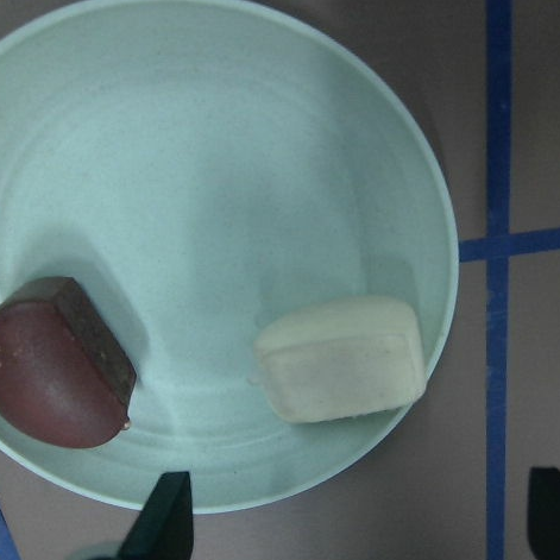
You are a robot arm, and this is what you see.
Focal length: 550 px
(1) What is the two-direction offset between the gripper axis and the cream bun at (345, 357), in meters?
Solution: 0.001 meters left / 0.027 meters up
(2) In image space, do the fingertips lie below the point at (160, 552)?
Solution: no
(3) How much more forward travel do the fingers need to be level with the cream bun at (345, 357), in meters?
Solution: 0.040 meters
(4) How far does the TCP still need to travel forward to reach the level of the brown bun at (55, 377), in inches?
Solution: 1.3 inches
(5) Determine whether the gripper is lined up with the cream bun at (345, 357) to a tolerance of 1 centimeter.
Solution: no
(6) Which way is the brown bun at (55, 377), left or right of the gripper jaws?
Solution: left
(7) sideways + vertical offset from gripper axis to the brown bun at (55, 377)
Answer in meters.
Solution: 0.103 meters left / 0.022 meters up
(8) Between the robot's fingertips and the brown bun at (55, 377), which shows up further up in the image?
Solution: the brown bun at (55, 377)
